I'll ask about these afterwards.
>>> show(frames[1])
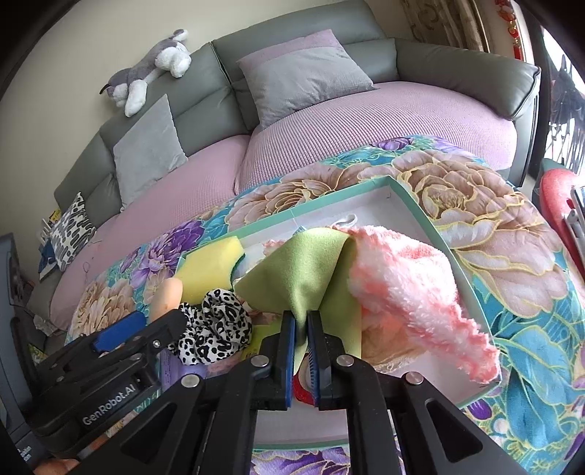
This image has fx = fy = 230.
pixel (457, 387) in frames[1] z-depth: 11.2cm
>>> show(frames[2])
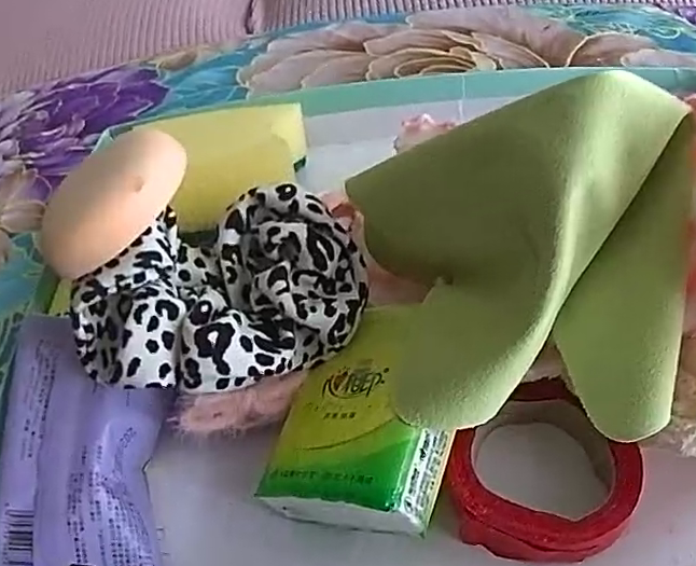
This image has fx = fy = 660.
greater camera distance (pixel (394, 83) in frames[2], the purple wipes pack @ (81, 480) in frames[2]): pixel (394, 83) in frames[2]
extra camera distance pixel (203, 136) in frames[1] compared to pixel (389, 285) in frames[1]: 70.1cm
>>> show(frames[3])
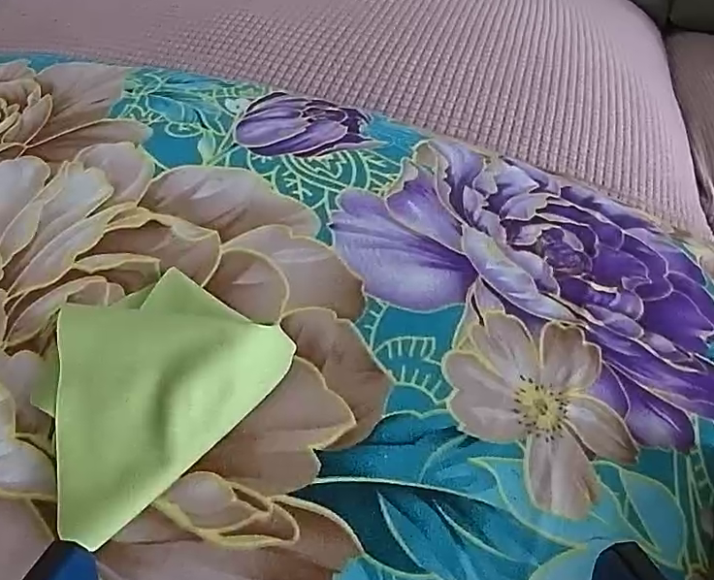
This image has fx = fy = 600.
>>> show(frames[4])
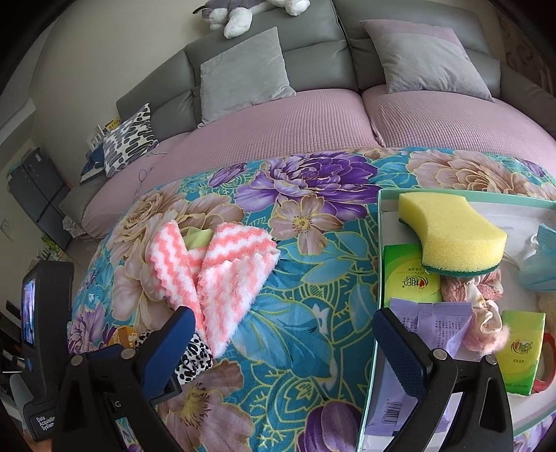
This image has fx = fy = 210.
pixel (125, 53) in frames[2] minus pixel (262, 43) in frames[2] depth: 7.1cm
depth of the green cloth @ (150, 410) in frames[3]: 18.8cm
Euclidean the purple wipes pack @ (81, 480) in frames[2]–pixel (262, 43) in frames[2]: 30.8cm
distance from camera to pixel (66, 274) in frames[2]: 17.3cm
